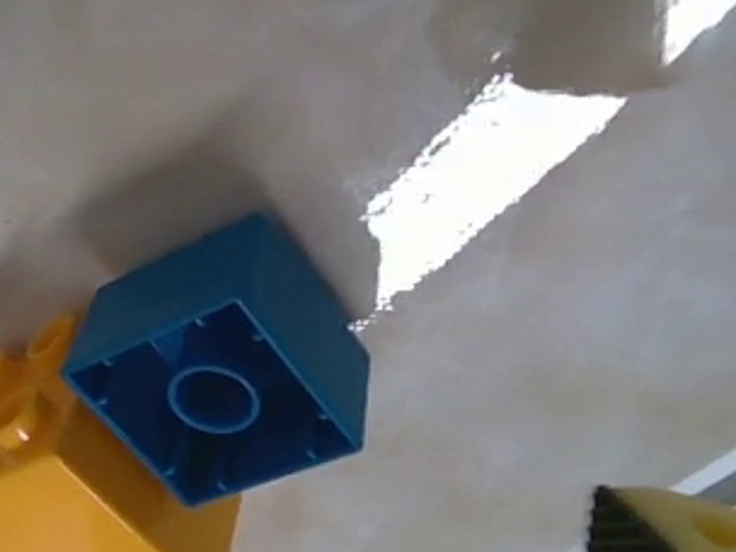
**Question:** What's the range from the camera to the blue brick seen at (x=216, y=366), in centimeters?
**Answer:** 13.0cm.

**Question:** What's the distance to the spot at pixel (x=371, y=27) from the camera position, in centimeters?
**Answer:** 12.2cm.

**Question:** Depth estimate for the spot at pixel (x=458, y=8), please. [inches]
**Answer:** 4.7in.

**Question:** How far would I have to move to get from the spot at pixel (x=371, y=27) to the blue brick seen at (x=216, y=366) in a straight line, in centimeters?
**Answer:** 5.0cm.

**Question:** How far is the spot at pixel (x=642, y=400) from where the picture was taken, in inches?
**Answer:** 6.2in.

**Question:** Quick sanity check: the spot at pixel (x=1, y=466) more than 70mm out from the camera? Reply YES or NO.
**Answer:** YES.

